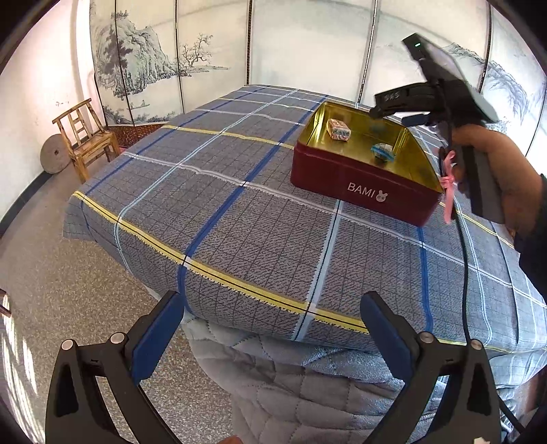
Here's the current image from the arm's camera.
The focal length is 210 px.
Work out whether the point at (192, 386) or the point at (176, 260) is the more distant one.
Answer: the point at (192, 386)
Let me check the distance from the point at (241, 372) to the point at (257, 388). Use centimeters.
Answer: 3.5 centimetres
Find the depth of the point at (398, 226). Use centimeters.
Answer: 20.3 centimetres
What's the depth to the point at (346, 134) (centimeters)?
Answer: 31.1 centimetres
What is the depth value of the point at (241, 372) (centimeters)?
Answer: 21.1 centimetres
Distance of the point at (299, 65) from the lens (centimeters)?
Answer: 65.7 centimetres
Compute the depth of the point at (257, 388) in camera coordinates. Use centimeters.
Answer: 18.2 centimetres
